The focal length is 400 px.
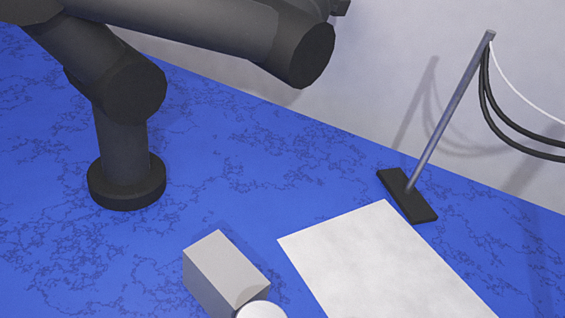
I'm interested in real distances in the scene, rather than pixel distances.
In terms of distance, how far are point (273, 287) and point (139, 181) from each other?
25.6 cm

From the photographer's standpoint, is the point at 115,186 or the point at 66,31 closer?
the point at 66,31

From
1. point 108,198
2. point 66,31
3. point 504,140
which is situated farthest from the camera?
point 108,198

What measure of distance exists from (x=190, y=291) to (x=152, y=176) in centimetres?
19.4

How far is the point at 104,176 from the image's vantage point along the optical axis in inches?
23.63

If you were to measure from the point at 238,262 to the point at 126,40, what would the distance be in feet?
2.74

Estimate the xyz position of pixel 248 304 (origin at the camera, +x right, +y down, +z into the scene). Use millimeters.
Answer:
(-34, 145, 397)

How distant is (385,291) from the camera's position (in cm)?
57.1

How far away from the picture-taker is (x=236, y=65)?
98.4cm

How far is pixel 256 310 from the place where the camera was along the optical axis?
0.39 meters

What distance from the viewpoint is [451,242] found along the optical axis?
66.5 centimetres

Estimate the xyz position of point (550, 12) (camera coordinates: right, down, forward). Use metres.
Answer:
(0.452, -0.247, 0.669)

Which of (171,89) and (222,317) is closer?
(222,317)

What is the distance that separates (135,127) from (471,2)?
1.999ft

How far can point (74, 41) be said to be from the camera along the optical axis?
1.359 feet

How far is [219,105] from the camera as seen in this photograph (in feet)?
2.80

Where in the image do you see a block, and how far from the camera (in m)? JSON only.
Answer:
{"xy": [221, 276], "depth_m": 0.464}

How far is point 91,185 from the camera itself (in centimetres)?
58.6
